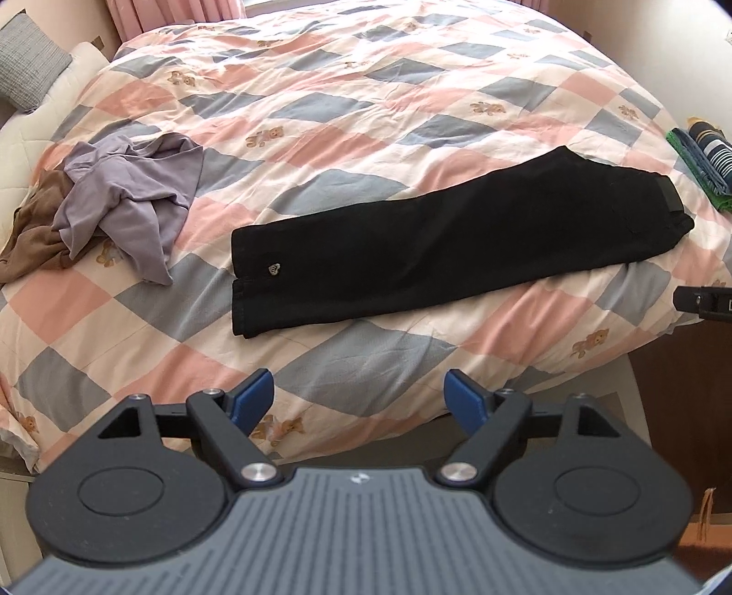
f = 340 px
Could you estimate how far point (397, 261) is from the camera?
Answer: roughly 45.9cm
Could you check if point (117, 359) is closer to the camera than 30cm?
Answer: no
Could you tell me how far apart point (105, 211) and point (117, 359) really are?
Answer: roughly 20.8cm
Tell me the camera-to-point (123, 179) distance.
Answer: roughly 39.8cm
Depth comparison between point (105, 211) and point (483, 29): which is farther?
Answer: point (483, 29)
